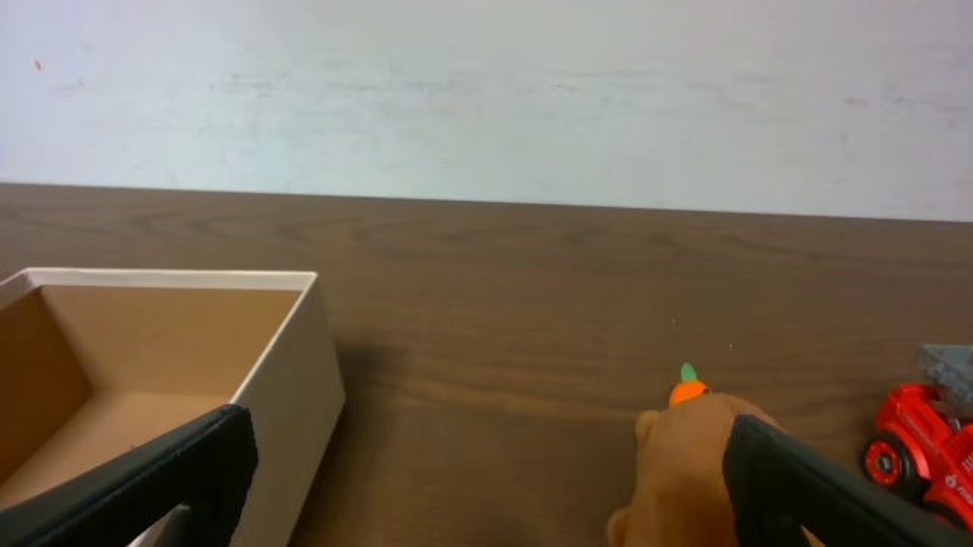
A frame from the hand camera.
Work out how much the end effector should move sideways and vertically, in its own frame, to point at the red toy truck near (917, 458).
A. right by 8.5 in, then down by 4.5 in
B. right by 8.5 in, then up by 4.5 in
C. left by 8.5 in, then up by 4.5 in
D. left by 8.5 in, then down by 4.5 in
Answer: A. right by 8.5 in, then down by 4.5 in
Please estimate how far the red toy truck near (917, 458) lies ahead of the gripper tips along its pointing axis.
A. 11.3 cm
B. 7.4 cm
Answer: A. 11.3 cm
